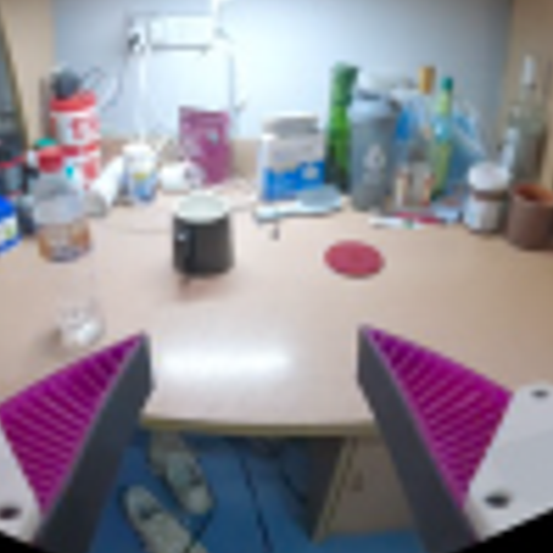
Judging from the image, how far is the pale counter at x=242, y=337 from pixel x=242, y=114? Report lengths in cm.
They're about 66.1cm apart.

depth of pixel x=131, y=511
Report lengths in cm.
Estimated at 107.9cm.

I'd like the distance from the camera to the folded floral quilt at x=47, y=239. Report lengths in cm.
I don't see a folded floral quilt.

